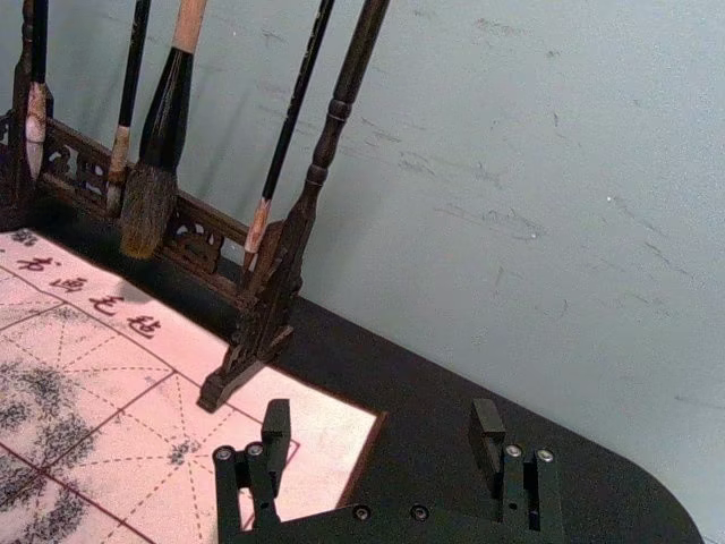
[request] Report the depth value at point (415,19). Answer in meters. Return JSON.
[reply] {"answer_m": 0.348}
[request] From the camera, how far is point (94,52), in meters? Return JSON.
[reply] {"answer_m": 0.441}
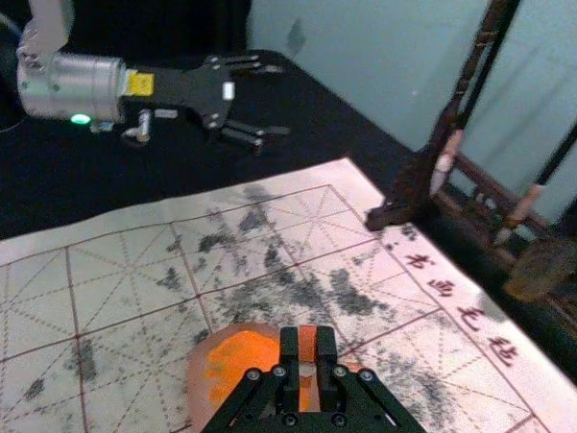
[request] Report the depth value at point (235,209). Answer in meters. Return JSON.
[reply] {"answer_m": 0.421}
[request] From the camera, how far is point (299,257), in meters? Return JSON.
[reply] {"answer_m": 0.375}
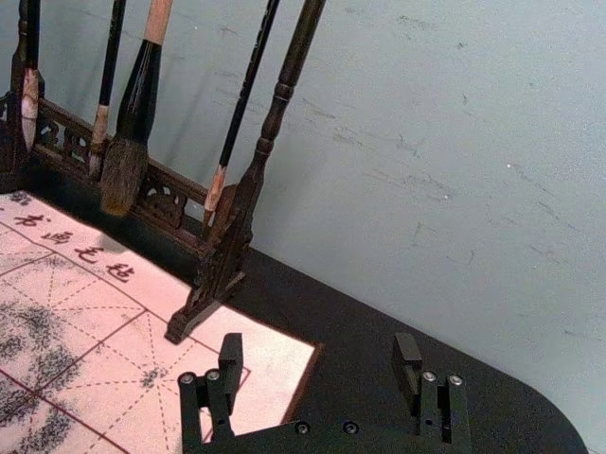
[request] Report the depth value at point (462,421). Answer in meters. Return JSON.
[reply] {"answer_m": 0.119}
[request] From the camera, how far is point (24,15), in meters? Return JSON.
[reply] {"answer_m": 0.301}
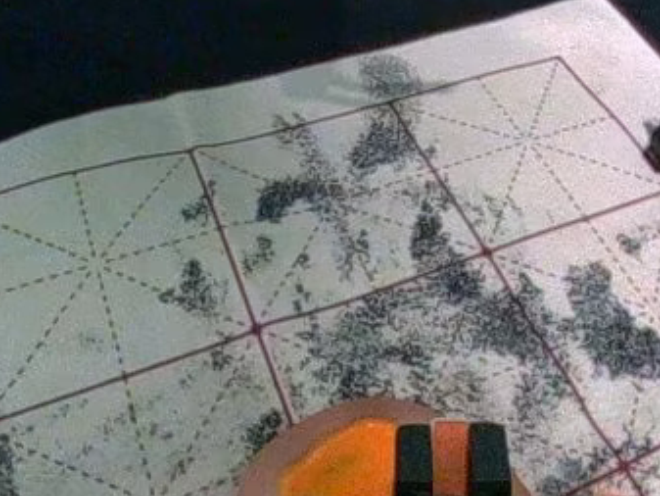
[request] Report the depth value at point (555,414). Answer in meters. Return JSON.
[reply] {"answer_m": 0.270}
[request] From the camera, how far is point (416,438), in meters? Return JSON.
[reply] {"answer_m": 0.152}
